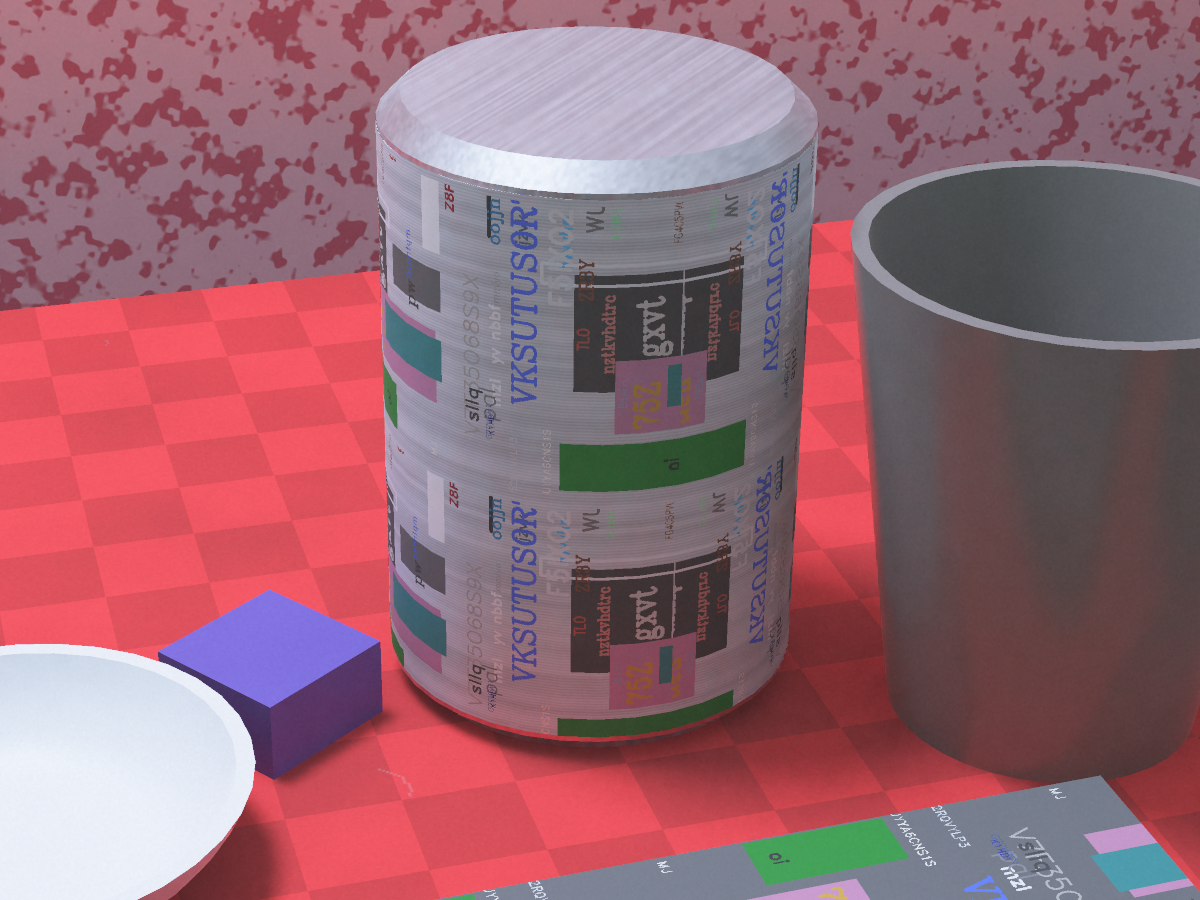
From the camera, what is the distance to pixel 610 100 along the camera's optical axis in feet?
1.336

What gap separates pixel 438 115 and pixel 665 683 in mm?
105

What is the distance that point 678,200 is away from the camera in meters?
0.384

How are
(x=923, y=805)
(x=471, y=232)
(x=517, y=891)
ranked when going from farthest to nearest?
1. (x=923, y=805)
2. (x=471, y=232)
3. (x=517, y=891)

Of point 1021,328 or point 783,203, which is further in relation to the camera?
point 1021,328

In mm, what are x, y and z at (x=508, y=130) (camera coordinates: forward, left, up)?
(394, 15, 51)

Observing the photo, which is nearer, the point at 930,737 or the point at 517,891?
the point at 517,891

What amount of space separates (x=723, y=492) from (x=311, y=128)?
30.3cm

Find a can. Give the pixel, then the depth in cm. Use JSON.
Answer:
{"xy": [593, 376], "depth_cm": 39.6}

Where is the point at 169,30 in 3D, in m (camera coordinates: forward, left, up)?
(0.659, 0.115, 0.112)

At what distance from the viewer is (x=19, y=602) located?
1.558 ft

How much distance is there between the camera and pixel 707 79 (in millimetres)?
417

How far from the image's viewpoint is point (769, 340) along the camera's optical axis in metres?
0.408

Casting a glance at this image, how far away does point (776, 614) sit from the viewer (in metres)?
0.441

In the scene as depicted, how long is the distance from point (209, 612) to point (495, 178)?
0.128 metres

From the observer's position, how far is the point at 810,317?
1.955ft

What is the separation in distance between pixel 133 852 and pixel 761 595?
0.116m

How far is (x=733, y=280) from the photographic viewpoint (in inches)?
15.61
